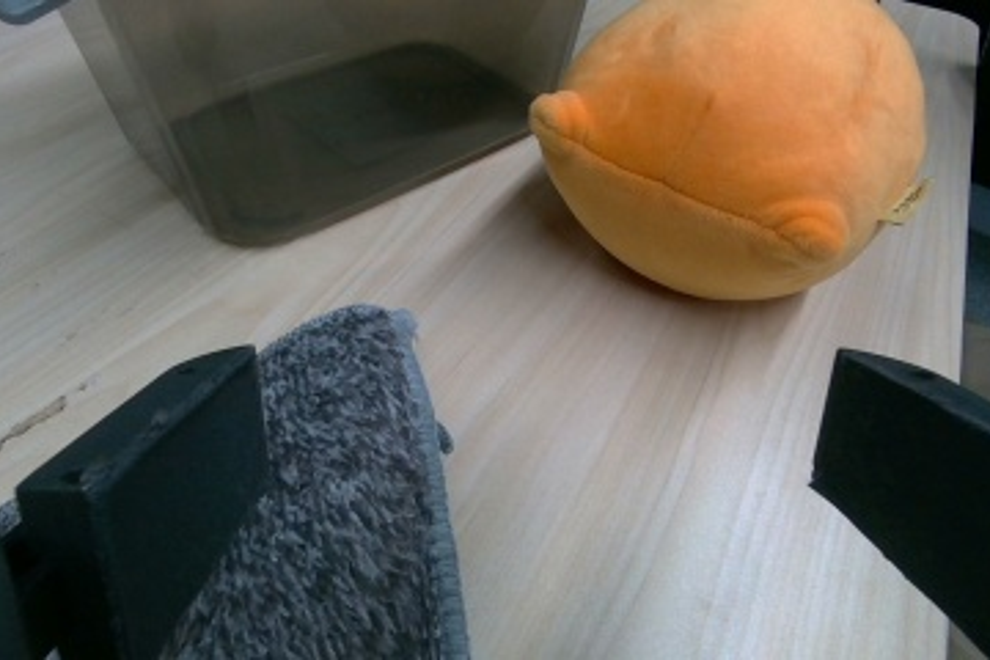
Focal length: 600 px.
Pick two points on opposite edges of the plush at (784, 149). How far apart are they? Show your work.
Physical size: about 12.8 cm
Opposite edges: (543, 149), (922, 149)
Size in pixels = 922 - 543 = 379 px
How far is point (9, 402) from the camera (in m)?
0.19
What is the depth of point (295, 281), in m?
0.24
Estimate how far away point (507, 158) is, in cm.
30.0
